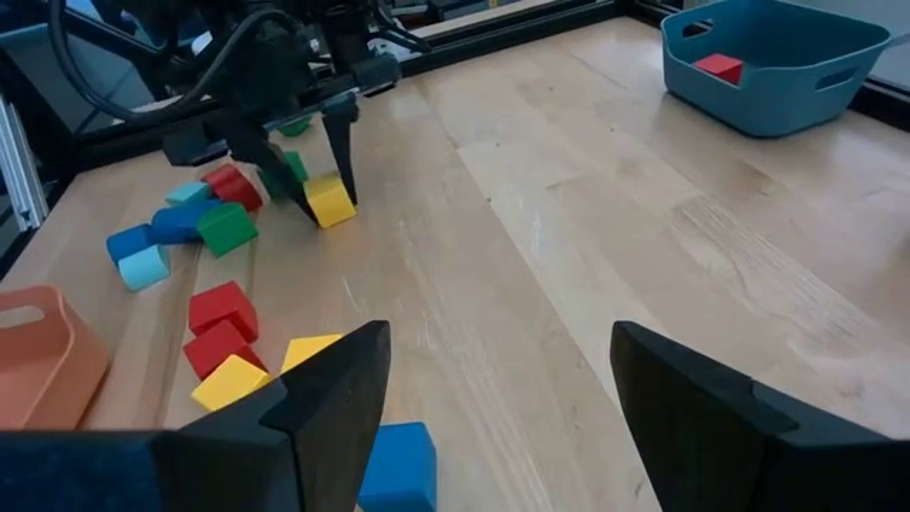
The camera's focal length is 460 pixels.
required lateral move for the blue block at (134, 239) - Left.
axial distance tip to the blue block at (134, 239) - 26.0cm.
